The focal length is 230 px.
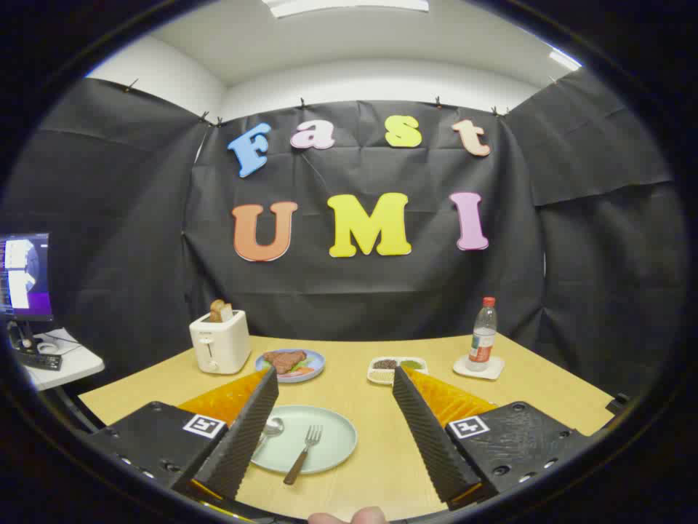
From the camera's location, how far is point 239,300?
980 millimetres

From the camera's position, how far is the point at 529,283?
2.763 feet

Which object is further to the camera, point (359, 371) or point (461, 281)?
point (461, 281)

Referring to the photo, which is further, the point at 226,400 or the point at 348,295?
the point at 348,295

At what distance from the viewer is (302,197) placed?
100.6 centimetres

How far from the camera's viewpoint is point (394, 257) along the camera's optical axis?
0.975 metres

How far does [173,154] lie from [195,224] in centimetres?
47.8

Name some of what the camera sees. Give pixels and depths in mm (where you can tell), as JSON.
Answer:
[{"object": "small white divided dish", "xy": [383, 367], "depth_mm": 556}, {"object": "monitor", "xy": [22, 275]}, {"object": "white toaster", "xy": [219, 340], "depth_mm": 482}, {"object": "metal spoon", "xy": [270, 428], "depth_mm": 283}, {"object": "wooden table", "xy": [526, 393]}, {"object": "pale green plate", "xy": [337, 431], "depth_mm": 292}]

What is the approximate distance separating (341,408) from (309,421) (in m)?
0.087

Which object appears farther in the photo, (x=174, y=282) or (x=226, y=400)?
(x=174, y=282)

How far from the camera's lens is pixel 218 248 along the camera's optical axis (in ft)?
3.205

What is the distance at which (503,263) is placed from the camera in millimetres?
900

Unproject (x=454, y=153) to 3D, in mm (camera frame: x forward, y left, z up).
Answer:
(952, -519, 618)

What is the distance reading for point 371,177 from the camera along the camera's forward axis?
98.8 cm

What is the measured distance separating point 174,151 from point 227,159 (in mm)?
327

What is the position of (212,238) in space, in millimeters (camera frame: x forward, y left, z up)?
(970, 643, 133)

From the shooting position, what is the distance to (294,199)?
1.008m

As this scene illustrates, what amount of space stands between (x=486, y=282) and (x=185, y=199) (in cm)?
154.6
